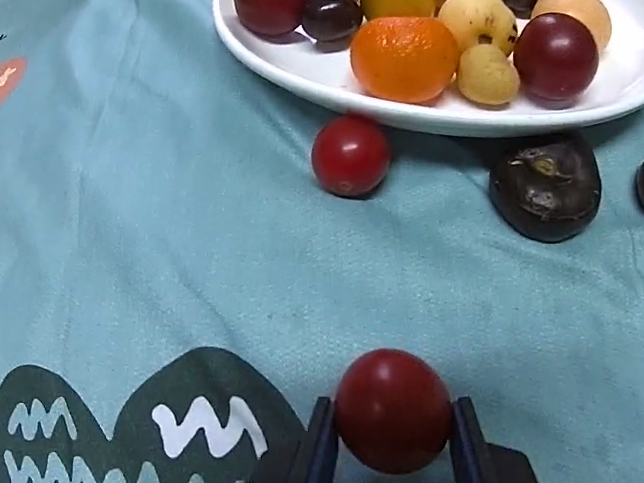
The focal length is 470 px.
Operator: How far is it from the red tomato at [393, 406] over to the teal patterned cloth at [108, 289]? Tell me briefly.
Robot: Estimated: 0.127 meters.
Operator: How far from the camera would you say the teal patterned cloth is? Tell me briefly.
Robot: The teal patterned cloth sits about 0.161 meters away.
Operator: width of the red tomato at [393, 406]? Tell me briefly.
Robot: 0.031 meters, roughly.
